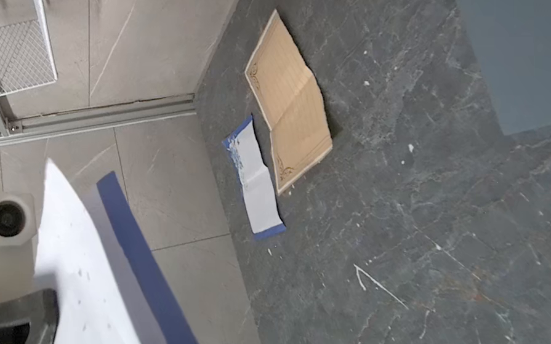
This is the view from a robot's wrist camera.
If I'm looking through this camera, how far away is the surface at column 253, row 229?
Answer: about 71.0 cm
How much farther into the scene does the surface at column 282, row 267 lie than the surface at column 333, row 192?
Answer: about 14.3 cm
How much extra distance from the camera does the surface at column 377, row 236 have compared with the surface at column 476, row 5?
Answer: about 13.3 cm
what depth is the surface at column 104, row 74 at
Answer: about 72.1 cm
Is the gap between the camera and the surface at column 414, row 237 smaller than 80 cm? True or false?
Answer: true
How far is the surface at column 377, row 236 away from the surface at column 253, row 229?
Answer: about 27.9 cm
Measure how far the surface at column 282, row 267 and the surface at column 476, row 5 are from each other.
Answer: about 41.8 cm
